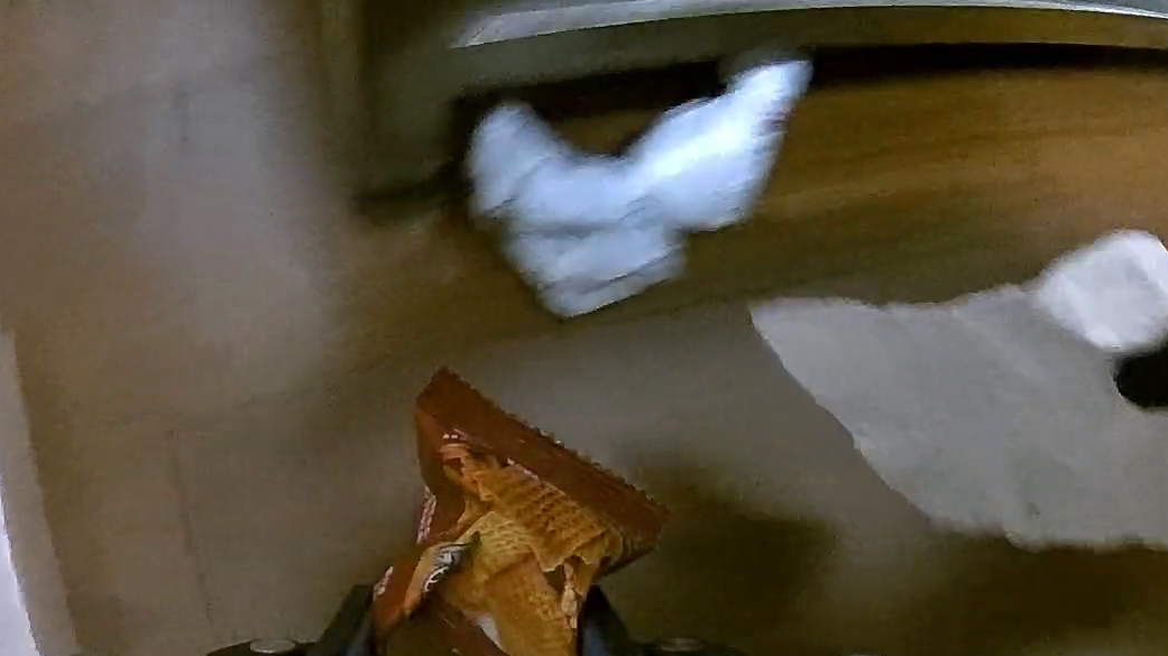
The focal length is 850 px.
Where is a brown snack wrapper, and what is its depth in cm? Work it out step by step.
Position in the image: (524, 521)
Endpoints: (452, 645), (573, 453)
Size in pixels = √((573 - 452)² + (645 - 453)²) = 227 px
True size ≈ 4.3 cm
Distance from the camera = focal length · true size / size in pixels = 850 · 4.3 / 227 = 16.1 cm
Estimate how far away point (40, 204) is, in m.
0.300
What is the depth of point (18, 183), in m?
0.301
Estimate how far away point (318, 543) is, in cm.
29.0
